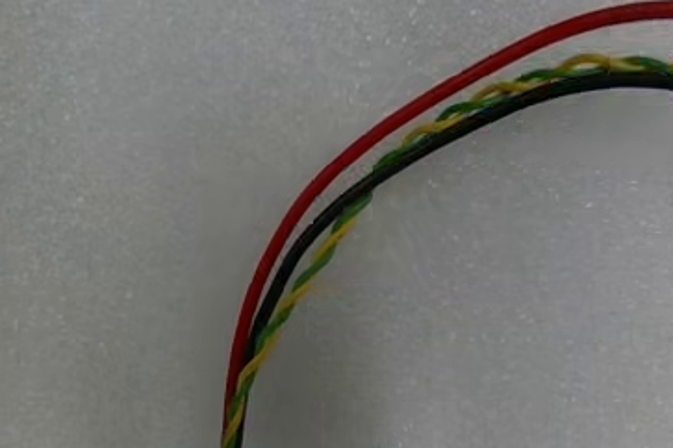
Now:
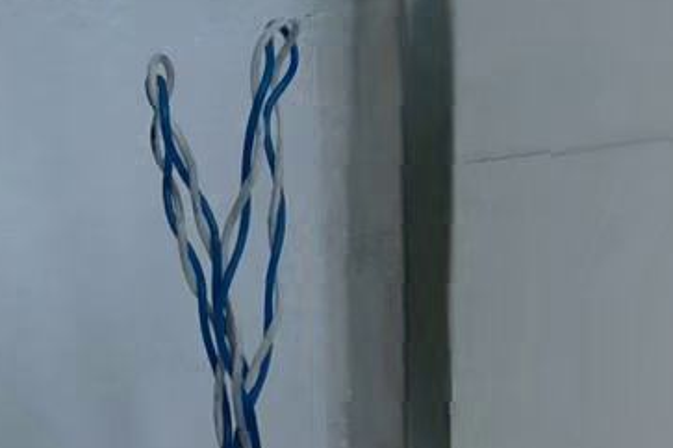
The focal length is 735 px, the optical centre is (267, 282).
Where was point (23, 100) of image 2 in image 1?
out of view
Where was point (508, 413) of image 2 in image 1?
out of view
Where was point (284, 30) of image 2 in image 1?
out of view
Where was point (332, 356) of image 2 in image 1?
out of view
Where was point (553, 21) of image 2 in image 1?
out of view
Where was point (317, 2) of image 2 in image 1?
out of view
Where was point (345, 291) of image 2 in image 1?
out of view
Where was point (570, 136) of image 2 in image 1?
out of view
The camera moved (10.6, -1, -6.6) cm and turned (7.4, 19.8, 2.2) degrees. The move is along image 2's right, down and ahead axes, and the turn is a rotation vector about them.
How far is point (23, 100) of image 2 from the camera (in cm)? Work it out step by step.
Same point in image 1: out of view, so can't triangulate
Estimated depth ≈ 17.0 cm
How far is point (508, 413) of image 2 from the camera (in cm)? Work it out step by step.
Same point in image 1: out of view, so can't triangulate
Estimated depth ≈ 21.5 cm
